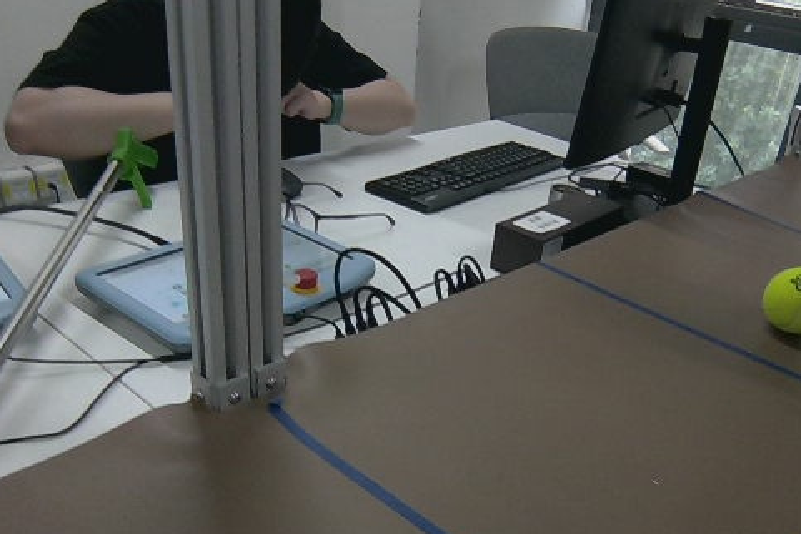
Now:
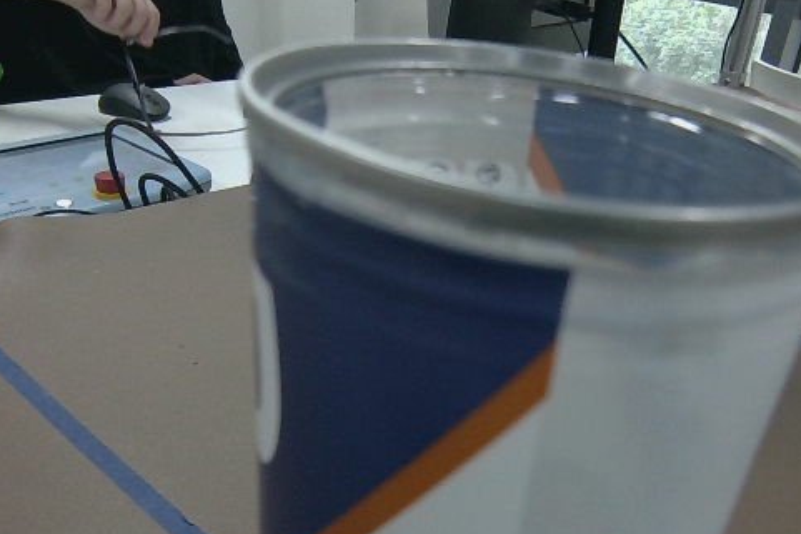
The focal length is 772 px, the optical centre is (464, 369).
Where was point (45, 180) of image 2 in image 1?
hidden
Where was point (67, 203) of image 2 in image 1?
hidden
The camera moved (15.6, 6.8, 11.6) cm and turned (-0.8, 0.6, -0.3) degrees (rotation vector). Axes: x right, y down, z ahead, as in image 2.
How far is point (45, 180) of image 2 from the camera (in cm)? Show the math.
Match in image 1: hidden, so can't triangulate
Estimated depth ≈ 80.6 cm
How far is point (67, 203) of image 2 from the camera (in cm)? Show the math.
Match in image 1: hidden, so can't triangulate
Estimated depth ≈ 75.3 cm
